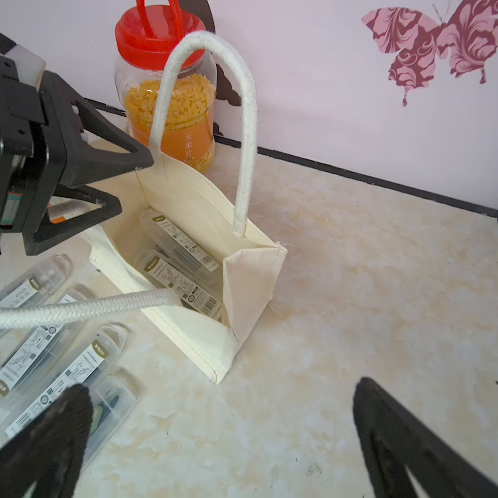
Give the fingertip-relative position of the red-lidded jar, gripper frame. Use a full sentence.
Relative to the jaws and in their own frame, the red-lidded jar is 8 cm to the left, 15 cm up and 34 cm forward.
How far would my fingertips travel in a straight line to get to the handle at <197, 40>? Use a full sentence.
The Euclidean distance from the gripper fingertips to the handle at <197, 40> is 21 cm.
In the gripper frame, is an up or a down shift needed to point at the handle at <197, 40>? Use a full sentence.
In gripper coordinates, pointing straight at the handle at <197, 40> requires the gripper to move up.
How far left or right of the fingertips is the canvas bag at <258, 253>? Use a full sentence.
The lateral move that lines the hand up with the canvas bag is 3 cm to the right.
